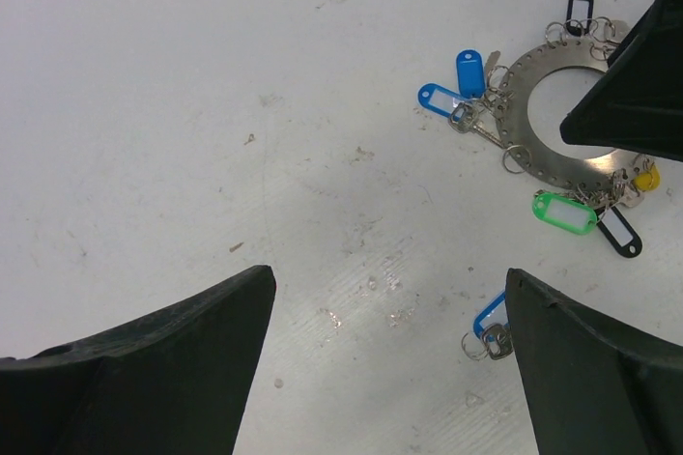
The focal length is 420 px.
Suppose the robot is aiming for the blue-tagged key at (469,59) but is positioned above the yellow tag at (647,180) by mistake. To fix this, should it move right or left? left
Would taping a card over the right half of the image leave the green tag at (556,211) mostly uncovered? no
Going straight to the blue-tagged key at (469,59) from the yellow tag at (647,180), does the wrist move toward the image's left or right side? left
